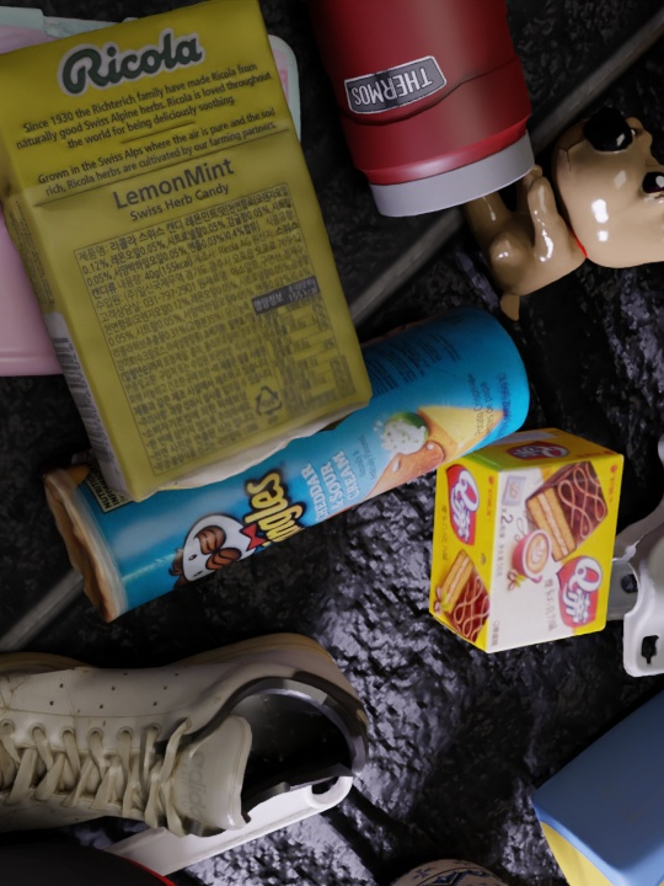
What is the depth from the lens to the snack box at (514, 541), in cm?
62.1
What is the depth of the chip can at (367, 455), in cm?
53.5
